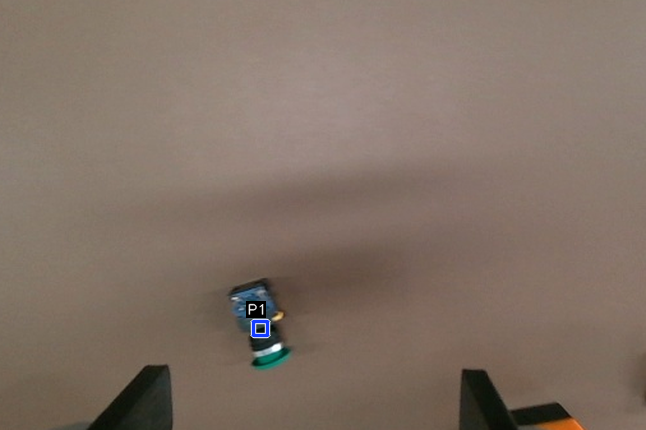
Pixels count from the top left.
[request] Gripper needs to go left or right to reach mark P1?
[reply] left
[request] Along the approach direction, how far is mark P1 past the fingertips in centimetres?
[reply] 29.1 centimetres
